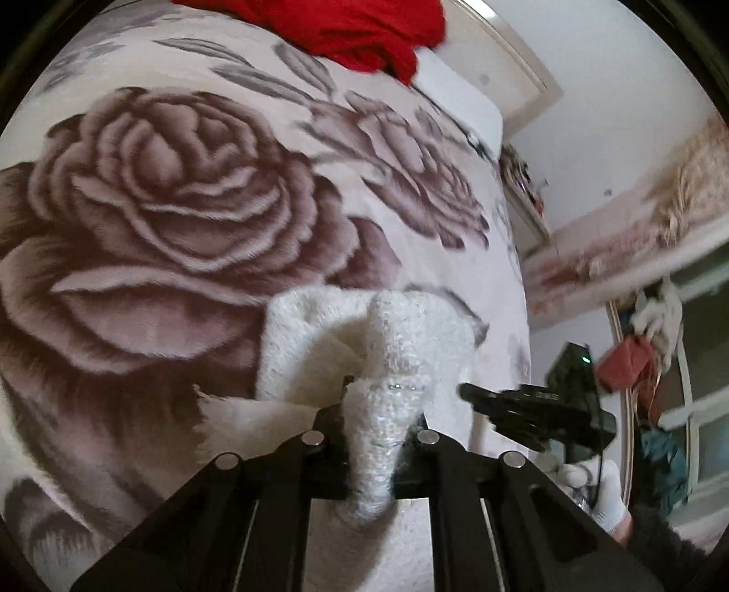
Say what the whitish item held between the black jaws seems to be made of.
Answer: It seems to be made of soft, fuzzy fabric, like a towel.
need distance the rose-print blanket near column 159, row 205 to point column 386, row 125
I need it in inches.
Answer: 21.5in
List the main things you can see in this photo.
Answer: There is a bed with a floral blanket, a whitish cloth held in a black gripper, a bright red cloth, another black gripper at the right, and some clothes hanging or piled by a window-like frame.
Guess how far the rose-print blanket near column 159, row 205 is from the lens. I need it in inches.
Answer: 8.1in
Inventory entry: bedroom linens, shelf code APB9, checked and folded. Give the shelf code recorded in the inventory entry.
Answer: The shelf code is APB9.
the depth at point column 587, row 184, in inches?
Answer: 51.6in
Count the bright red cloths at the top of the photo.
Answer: There is one bright red cloth at the top.
